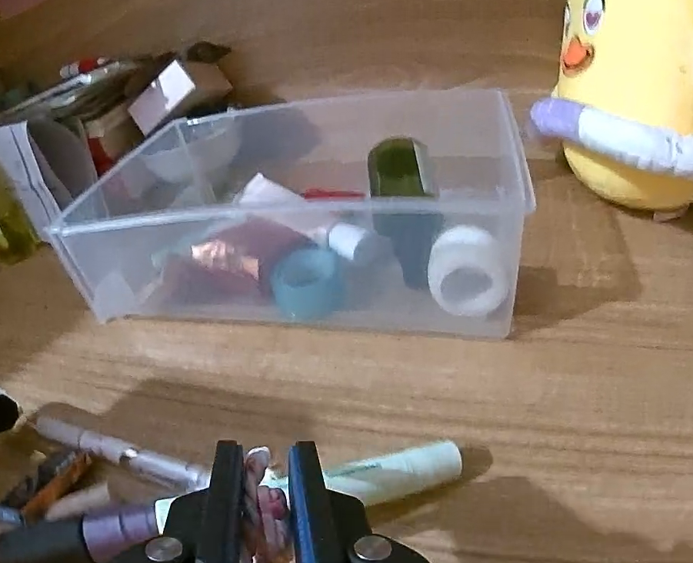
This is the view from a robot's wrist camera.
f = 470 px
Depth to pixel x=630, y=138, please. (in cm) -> approximately 21.3 cm
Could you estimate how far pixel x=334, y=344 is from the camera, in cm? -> approximately 23.7 cm
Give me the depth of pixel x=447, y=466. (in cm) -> approximately 15.8 cm
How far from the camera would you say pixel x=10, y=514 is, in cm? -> approximately 15.0 cm
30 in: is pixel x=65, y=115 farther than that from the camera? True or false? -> false
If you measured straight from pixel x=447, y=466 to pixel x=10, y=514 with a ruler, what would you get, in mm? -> approximately 185 mm
